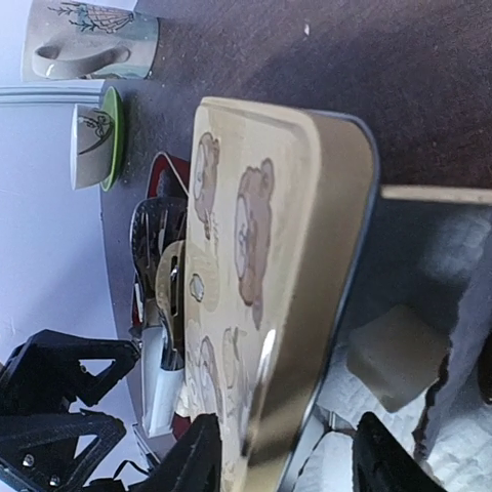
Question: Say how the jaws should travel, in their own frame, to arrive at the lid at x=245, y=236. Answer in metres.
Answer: left 0.011 m; up 0.052 m; forward 0.022 m

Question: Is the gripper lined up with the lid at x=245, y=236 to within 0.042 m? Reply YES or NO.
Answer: NO

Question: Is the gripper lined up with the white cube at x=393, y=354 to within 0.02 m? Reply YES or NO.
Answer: NO

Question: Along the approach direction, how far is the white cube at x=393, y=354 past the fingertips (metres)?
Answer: ~0.012 m

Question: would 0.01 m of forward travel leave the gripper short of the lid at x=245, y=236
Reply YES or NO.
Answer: YES

